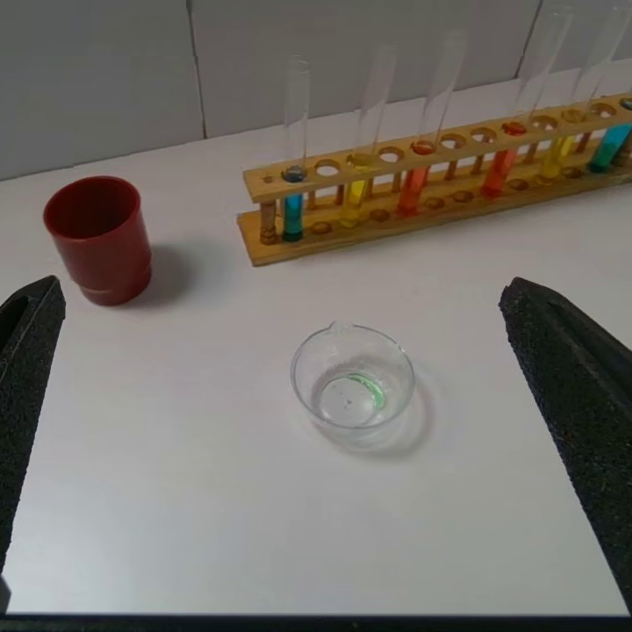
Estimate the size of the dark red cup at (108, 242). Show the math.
Physical span: about 11.2 cm
Opposite edges: (77, 181), (135, 296)
Span in the image = sqrt((135 - 77)^2 + (296 - 181)^2) = 129 px
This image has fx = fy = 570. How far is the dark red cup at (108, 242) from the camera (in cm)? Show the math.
Distance = focal length * physical span / span in the image = 570 * 11.2 / 129 = 49.5 cm
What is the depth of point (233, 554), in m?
0.375
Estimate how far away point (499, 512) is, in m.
0.379
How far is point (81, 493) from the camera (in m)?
0.408
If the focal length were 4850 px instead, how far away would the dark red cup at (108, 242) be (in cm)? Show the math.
Distance = focal length * physical span / span in the image = 4850 * 11.2 / 129 = 421.1 cm
